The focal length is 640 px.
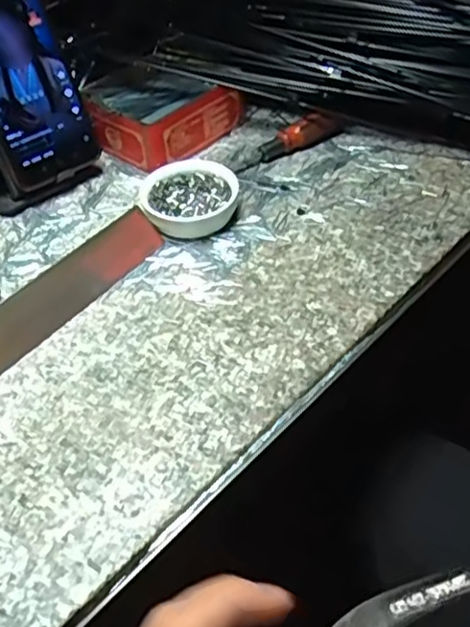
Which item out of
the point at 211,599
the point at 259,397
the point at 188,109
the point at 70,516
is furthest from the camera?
the point at 188,109

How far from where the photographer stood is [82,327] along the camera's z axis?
41.8 cm

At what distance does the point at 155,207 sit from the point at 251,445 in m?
0.212

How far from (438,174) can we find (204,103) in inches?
8.01

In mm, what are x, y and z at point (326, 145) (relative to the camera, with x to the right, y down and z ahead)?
(80, -147, 559)

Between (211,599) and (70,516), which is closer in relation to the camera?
(211,599)

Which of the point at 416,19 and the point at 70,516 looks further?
the point at 416,19

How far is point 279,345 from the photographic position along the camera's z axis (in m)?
0.399

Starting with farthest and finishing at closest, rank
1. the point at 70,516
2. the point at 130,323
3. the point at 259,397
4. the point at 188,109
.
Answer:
the point at 188,109 → the point at 130,323 → the point at 259,397 → the point at 70,516

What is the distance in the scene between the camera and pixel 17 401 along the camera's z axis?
0.379 metres

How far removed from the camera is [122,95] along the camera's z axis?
1.885 ft

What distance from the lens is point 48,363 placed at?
0.399 m

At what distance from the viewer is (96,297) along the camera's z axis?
1.440 feet

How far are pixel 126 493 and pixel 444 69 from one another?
40.5 centimetres

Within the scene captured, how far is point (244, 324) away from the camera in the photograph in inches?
16.30

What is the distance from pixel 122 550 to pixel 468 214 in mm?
339

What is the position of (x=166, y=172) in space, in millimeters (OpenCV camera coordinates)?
(-54, -110, 497)

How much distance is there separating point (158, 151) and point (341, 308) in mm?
215

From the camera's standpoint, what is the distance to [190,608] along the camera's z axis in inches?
7.61

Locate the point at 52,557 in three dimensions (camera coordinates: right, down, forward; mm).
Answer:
(-88, 117, 312)

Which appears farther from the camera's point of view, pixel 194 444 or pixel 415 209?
pixel 415 209

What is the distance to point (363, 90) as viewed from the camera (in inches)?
20.51

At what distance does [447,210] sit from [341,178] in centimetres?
8.8
